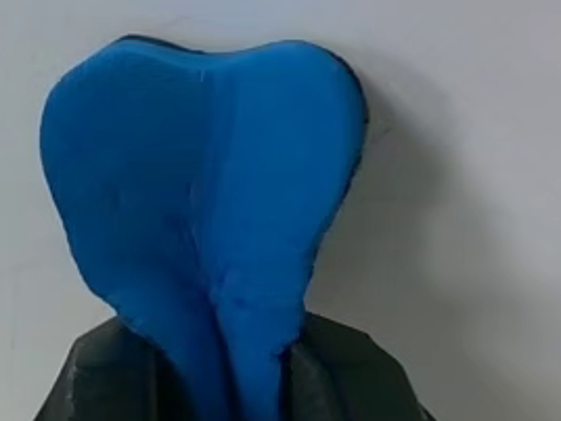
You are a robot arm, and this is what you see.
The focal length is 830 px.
Operator: How far do you reckon the eraser near 206,218 is from pixel 30,1 in centimetres? Just the number.
Robot: 3.3
Operator: Does the gap between the lens and the eraser near 206,218 exceed 3.8 centimeters?
Robot: yes
Operator: Is pixel 377,63 further away from the camera than pixel 545,413?
Robot: no
Operator: How far does pixel 545,413 sit from pixel 455,185 in centimetres? Just the number.
Robot: 3.9
Operator: So which is further, pixel 5,378 or pixel 153,214?
Robot: pixel 5,378
Operator: What's the distance to pixel 235,300 from the camera position in centimetres? Just the number.
Robot: 8.7
Operator: Can you tell how far pixel 30,1 is from the camera in centimetres? Just the number.
Robot: 9.3
Operator: Let me check the distance from pixel 377,63 to pixel 235,300. In centimetres, please. Just the number.
Robot: 3.0
